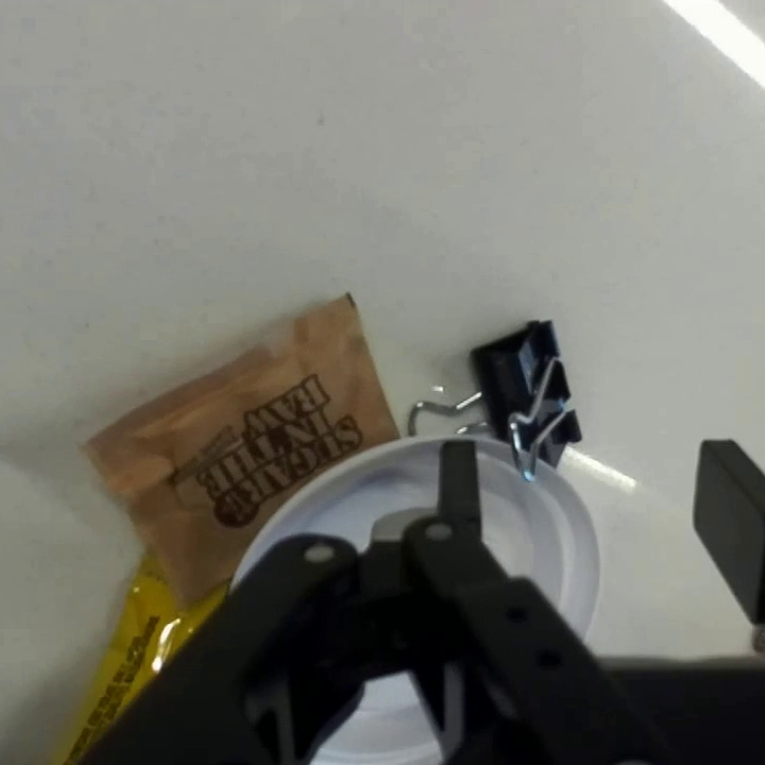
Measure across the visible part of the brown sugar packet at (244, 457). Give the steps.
Physical size ≈ 5.8 cm
Edges: (134, 525), (377, 376)
Size in pixels = √((377 - 134)² + (525 - 376)²) = 285 px
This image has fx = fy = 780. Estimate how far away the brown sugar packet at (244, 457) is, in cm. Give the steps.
Depth = focal length · physical size / size in pixels = 780 · 5.8 / 285 = 15.9 cm
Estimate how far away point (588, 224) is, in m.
0.188
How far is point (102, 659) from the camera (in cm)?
17.1
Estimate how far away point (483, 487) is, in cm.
18.9
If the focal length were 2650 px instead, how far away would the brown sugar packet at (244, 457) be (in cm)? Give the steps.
Depth = focal length · physical size / size in pixels = 2650 · 5.8 / 285 = 53.9 cm
